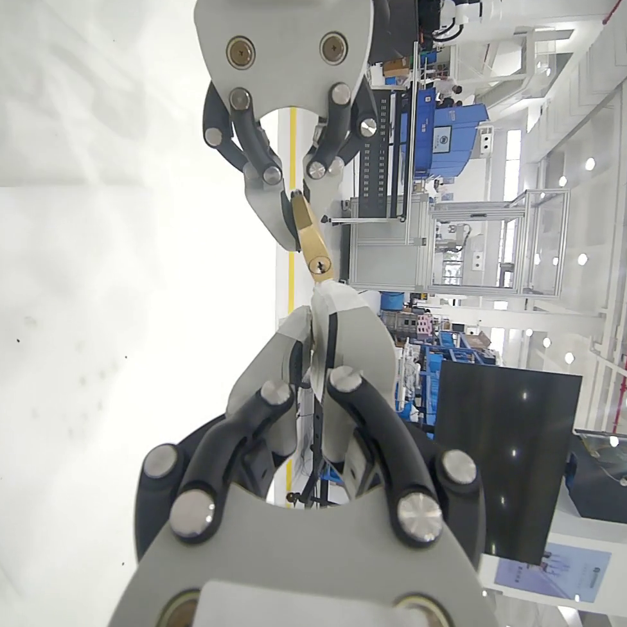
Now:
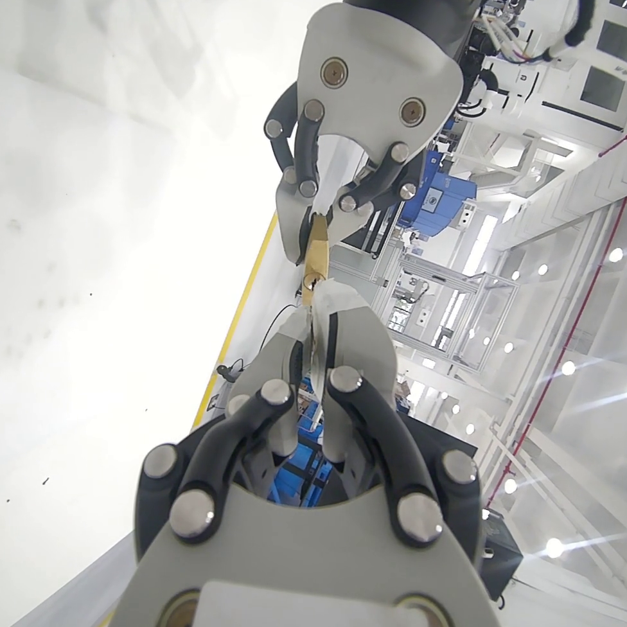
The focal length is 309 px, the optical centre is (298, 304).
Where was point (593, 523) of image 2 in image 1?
out of view
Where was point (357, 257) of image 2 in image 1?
[385, 226]
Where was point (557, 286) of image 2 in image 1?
[612, 176]
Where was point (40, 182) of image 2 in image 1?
[42, 273]
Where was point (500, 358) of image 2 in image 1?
[576, 274]
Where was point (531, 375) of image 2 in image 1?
[617, 280]
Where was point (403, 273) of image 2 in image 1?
[439, 224]
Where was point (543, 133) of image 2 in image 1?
[535, 24]
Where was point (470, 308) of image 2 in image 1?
[524, 233]
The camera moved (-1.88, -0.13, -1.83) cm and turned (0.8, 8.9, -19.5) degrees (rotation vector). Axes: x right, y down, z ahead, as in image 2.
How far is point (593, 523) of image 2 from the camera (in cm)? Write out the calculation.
In image 1: out of view, so can't triangulate
Depth by eye ~ 304.1 cm
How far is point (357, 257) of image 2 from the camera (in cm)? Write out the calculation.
In image 1: (385, 226)
Lens distortion: small
Corrected for the turn = (385, 226) rotated by (-0.8, -8.9, 19.5) degrees = (355, 257)
Disparity in x = 355 - 357 = -2 px, too small to triangulate
Depth by eye ~ 306.1 cm
